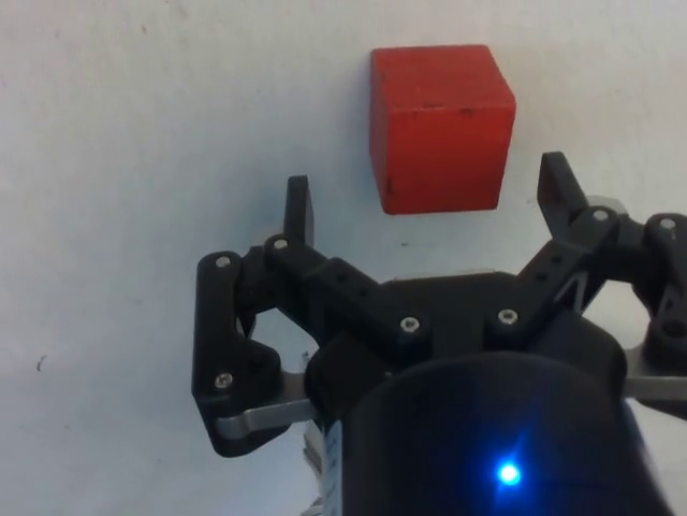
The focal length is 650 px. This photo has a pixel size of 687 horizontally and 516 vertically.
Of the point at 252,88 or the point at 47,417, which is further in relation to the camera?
the point at 47,417

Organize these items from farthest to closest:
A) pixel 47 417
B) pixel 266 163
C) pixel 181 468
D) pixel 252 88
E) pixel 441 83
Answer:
1. pixel 181 468
2. pixel 47 417
3. pixel 266 163
4. pixel 252 88
5. pixel 441 83

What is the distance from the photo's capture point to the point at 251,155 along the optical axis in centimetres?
30.4

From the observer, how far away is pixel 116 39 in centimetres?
26.2

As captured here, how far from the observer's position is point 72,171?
0.302 meters

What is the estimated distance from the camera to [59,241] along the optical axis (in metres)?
0.329

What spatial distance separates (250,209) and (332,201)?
0.041m

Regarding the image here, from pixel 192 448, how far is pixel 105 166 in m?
0.242

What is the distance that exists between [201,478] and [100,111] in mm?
313

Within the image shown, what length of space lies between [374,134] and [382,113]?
0.031m

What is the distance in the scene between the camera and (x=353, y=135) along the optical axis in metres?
0.302

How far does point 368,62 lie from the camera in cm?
27.8

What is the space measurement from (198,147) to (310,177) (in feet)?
0.178

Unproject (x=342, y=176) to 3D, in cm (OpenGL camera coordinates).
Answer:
(-0.1, 4.5, -31.7)

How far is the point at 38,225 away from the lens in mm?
321

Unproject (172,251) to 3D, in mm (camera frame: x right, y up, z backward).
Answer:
(-90, 10, -340)

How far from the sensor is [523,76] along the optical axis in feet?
0.950

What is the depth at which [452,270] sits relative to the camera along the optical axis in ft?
1.206

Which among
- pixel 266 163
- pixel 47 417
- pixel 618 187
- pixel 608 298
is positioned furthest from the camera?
pixel 47 417

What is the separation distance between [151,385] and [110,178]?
0.159 metres

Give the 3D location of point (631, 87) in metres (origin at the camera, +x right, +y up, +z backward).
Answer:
(0.129, 0.082, -0.298)

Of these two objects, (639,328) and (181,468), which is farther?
(181,468)

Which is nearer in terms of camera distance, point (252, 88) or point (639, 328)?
point (252, 88)
